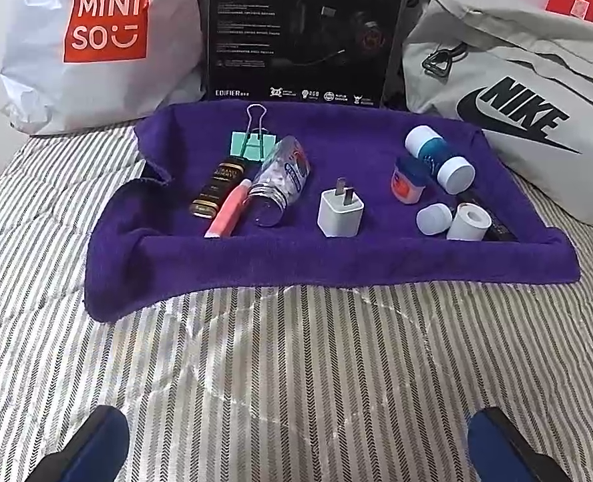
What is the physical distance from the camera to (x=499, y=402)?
0.728ft

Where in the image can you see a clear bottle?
[282,180]

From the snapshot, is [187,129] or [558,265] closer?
[558,265]

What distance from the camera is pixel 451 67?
0.422 metres

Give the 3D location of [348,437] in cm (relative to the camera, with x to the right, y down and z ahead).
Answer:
(2.8, 10.6, 20.3)

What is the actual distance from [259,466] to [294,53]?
0.414 m

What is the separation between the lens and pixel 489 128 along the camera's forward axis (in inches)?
16.04

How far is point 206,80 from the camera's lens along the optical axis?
1.495ft

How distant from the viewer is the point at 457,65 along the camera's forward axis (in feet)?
1.372

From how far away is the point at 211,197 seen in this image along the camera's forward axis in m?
0.319

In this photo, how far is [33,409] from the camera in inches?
7.64

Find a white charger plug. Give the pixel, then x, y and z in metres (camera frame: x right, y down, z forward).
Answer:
[340, 213], at (0.031, -0.019, 0.291)

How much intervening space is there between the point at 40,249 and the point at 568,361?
1.391 ft

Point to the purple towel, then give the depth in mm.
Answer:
(185, 257), 253 mm

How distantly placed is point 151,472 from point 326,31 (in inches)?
17.38

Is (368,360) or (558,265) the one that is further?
(558,265)

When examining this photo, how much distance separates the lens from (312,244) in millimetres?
259

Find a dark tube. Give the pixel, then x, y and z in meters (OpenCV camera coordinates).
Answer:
[214,190], at (-0.066, -0.042, 0.327)

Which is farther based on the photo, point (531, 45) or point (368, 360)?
point (531, 45)

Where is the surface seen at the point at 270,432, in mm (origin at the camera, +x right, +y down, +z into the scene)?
(-14, 102, 203)

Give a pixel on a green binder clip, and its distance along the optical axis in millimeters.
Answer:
[254, 140], 372 millimeters

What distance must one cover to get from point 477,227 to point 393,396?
0.488 ft
